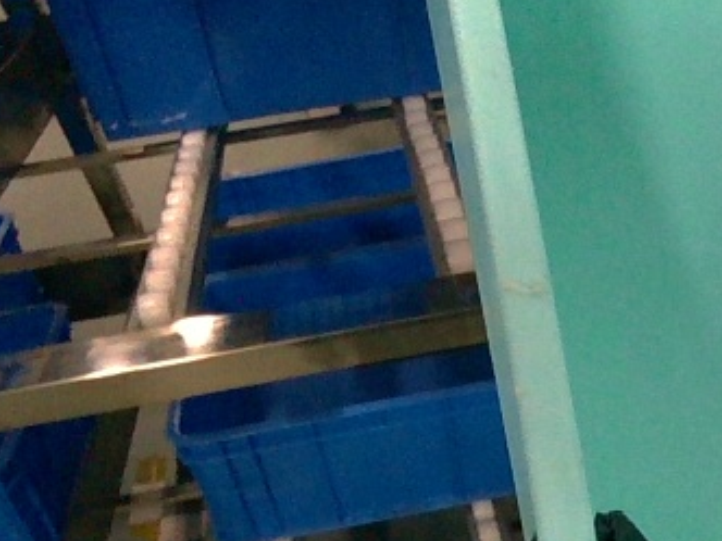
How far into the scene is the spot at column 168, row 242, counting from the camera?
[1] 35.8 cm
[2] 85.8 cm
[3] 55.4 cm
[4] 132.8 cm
[2] 85.8 cm

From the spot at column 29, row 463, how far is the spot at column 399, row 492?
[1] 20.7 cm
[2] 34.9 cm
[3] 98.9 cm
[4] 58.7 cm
[2] 34.9 cm

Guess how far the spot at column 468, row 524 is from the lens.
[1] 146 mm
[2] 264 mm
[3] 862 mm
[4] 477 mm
[3] 862 mm

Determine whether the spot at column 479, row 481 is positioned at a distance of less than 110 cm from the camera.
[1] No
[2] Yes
[2] Yes

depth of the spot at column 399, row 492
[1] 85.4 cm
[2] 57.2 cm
[1] 85.4 cm

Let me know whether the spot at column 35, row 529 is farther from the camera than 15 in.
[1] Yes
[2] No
[1] Yes

